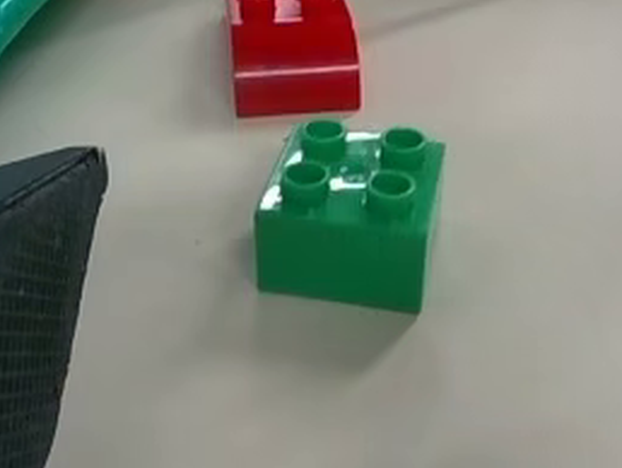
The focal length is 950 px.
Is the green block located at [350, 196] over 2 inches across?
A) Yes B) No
B
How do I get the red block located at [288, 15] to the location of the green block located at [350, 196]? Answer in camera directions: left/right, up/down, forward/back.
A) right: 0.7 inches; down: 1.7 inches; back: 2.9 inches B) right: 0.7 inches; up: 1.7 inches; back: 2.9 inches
A
